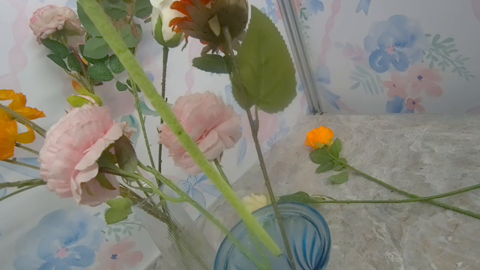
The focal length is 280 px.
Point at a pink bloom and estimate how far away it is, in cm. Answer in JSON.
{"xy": [77, 156], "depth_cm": 19.9}
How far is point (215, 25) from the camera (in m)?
0.28
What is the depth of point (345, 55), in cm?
81.5
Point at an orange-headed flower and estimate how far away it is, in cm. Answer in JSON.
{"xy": [319, 137], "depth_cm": 70.4}
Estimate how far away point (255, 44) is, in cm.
27.2
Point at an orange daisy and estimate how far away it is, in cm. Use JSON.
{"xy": [212, 7], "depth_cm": 26.8}
